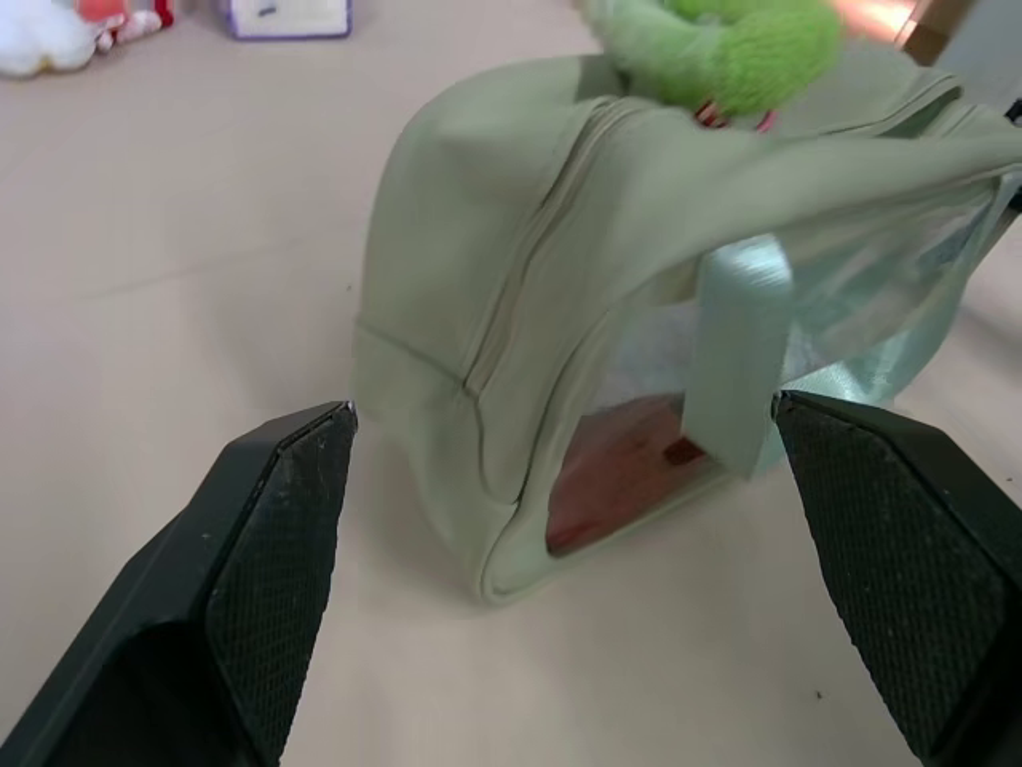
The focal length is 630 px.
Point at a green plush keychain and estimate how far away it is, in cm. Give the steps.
Location: (725, 59)
Edge pixels: (617, 63), (832, 63)
Apparent span = 832 - 617 = 215 px
True span ≈ 5.6 cm
Depth = focal length × true span / apparent span = 630 × 5.6 / 215 = 16.4 cm
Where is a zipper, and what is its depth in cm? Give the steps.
Location: (609, 115)
Edge pixels: (476, 353), (628, 99)
Apparent span = √((628 - 476)² + (353 - 99)²) = 296 px
True span ≈ 7.2 cm
Depth = focal length × true span / apparent span = 630 × 7.2 / 296 = 15.3 cm
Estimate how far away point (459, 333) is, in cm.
16.7
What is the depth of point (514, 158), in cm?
15.0
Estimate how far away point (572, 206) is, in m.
0.15
